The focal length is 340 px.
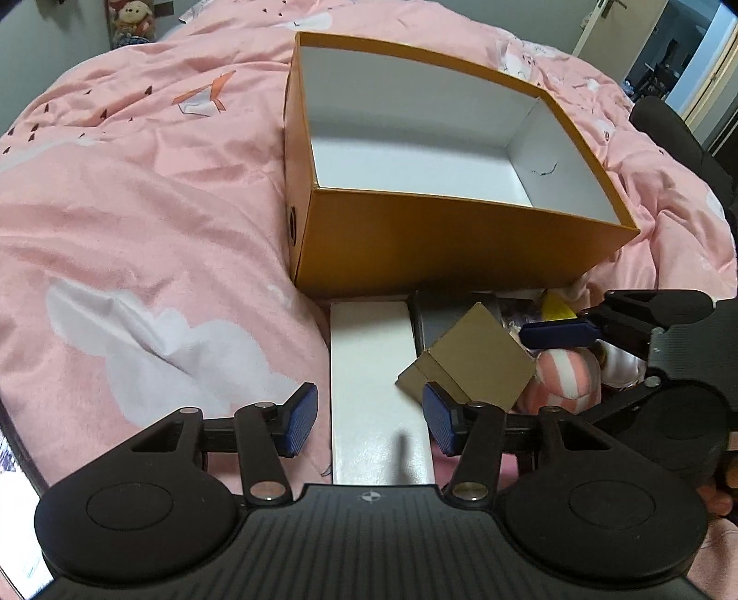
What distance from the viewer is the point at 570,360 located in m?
0.186

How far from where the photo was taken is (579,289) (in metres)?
0.327

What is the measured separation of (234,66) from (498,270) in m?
0.417

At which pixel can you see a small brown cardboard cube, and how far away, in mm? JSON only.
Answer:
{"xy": [470, 360], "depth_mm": 182}

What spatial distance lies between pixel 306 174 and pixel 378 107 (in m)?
0.225

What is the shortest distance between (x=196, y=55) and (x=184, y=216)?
326 mm

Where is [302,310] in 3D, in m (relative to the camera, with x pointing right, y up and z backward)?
(-0.043, -0.001, -0.218)

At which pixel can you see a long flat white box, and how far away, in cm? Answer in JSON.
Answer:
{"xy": [376, 369], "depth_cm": 22.1}

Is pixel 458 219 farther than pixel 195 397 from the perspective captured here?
Yes

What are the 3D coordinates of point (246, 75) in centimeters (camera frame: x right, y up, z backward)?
(-15.8, 29.9, -34.8)

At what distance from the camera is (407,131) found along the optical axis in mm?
373

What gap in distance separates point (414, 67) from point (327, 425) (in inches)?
13.35

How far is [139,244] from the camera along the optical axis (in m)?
0.173

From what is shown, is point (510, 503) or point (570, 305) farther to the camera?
point (570, 305)

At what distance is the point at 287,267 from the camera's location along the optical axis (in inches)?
9.51

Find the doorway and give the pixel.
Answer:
(689, 52)

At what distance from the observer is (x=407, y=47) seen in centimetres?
26.7

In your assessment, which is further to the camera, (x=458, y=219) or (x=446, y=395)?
(x=458, y=219)

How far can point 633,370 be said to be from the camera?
191 millimetres

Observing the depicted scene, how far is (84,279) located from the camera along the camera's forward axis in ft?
0.441
